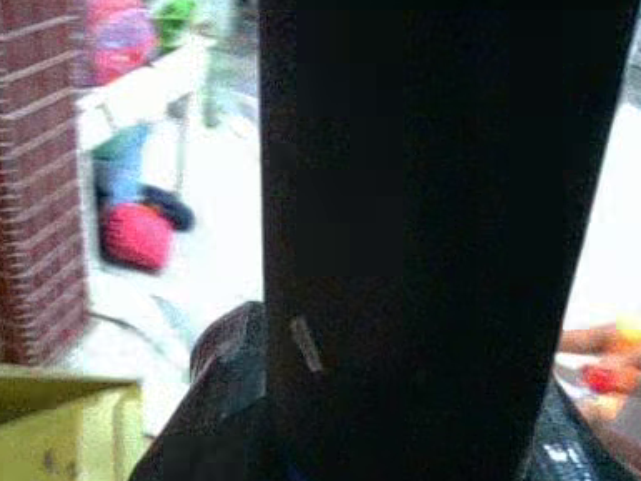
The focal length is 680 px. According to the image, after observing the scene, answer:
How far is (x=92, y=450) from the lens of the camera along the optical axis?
71.7cm

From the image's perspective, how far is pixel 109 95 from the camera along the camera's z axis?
1.050 metres

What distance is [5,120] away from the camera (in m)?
0.797

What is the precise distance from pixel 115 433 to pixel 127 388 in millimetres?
53

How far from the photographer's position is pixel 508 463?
58 millimetres

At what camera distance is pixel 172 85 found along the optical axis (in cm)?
121.9

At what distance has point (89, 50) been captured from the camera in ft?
3.349

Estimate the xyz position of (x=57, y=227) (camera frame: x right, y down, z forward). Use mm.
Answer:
(-377, -18, 956)

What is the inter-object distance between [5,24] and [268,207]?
2.663 ft

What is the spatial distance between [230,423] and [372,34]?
0.036 metres

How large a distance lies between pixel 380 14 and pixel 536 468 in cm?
4.1

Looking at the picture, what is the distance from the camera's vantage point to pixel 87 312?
1.104 meters

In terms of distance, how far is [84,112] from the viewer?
39.60 inches

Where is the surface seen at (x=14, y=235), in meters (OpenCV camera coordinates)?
(-0.402, -0.006, 0.872)

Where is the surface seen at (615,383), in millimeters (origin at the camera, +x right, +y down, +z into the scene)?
(454, 222, 1043)

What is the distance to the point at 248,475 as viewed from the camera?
0.057m
